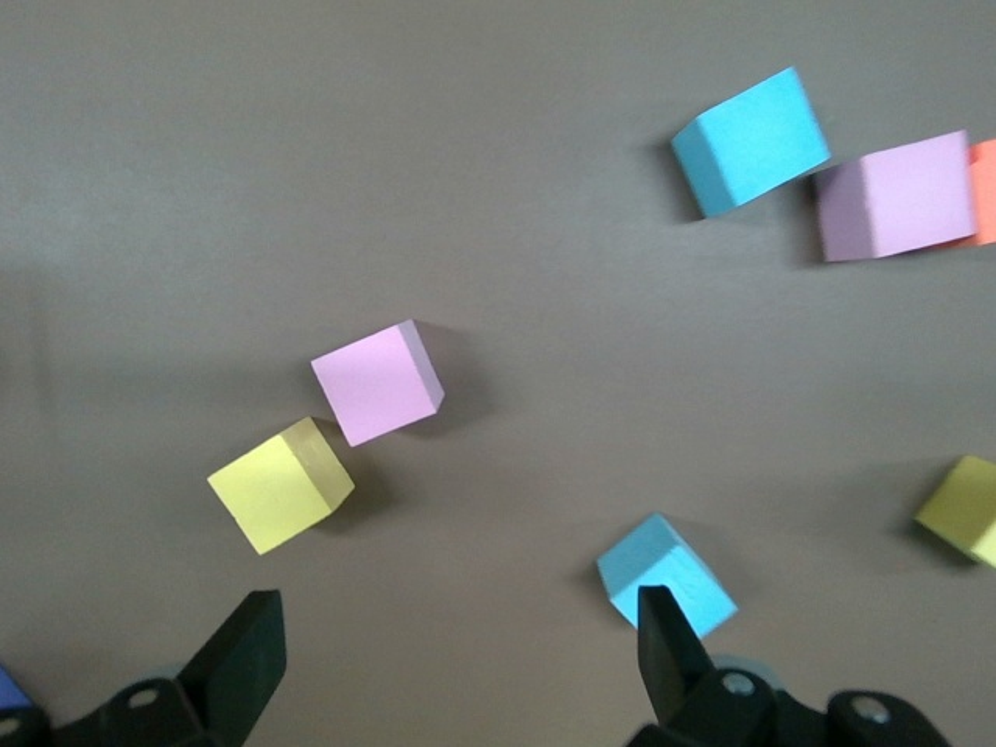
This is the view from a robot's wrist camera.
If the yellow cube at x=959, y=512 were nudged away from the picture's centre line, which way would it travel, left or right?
right
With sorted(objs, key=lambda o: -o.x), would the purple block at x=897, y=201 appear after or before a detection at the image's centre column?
before
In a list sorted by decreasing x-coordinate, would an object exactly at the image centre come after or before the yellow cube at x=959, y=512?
after
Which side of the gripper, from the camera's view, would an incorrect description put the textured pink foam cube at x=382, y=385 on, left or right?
right
